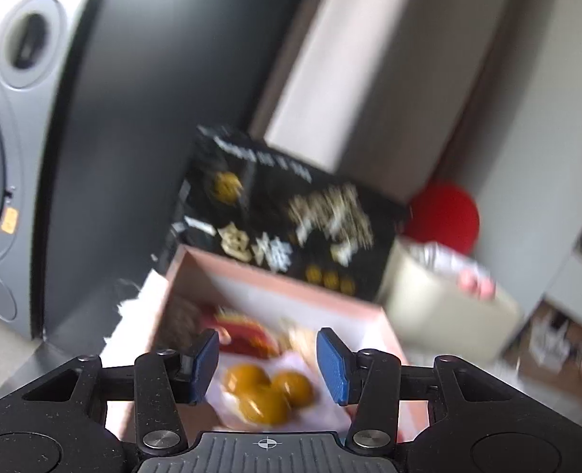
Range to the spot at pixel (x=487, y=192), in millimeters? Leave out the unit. 943
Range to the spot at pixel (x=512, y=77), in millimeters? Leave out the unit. 911
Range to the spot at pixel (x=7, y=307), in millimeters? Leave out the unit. 654
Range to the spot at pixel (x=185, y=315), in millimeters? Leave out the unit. 280
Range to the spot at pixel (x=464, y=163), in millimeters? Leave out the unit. 1072
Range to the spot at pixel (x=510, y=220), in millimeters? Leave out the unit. 957
